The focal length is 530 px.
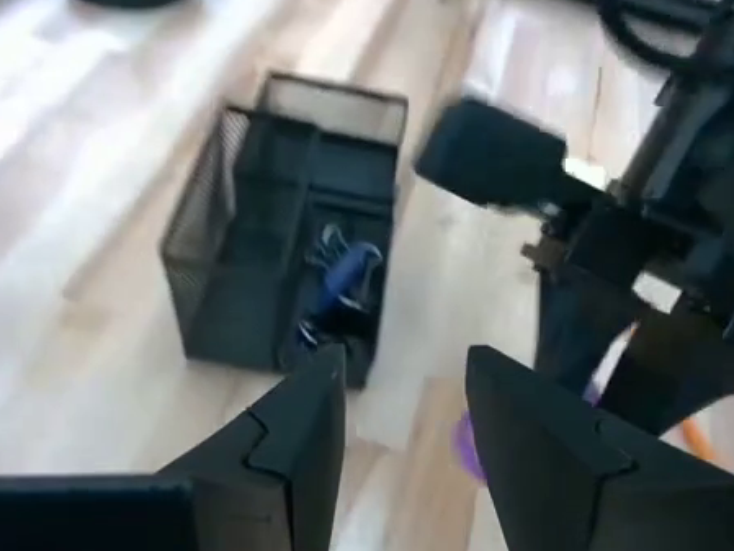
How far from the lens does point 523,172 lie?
15.9cm

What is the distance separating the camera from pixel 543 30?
1.910ft

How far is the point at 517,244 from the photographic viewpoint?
0.391 metres

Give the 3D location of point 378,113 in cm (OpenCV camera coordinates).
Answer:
(0.9, -13.8, 45.0)

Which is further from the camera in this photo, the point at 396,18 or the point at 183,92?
the point at 396,18

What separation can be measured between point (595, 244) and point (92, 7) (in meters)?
0.508

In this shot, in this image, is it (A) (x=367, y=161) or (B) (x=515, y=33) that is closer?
(A) (x=367, y=161)

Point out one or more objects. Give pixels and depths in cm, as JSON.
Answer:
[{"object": "organizer", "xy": [242, 236], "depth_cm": 34.7}]

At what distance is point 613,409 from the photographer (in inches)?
7.54

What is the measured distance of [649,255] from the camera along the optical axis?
171mm

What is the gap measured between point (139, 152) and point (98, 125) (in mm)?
43

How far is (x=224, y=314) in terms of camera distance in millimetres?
261

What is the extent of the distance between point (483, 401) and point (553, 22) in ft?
2.038

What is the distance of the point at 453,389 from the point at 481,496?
0.198 ft

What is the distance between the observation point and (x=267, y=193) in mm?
368

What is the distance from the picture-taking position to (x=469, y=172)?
0.516ft

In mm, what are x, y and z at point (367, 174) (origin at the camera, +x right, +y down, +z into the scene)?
(0, -77, 402)
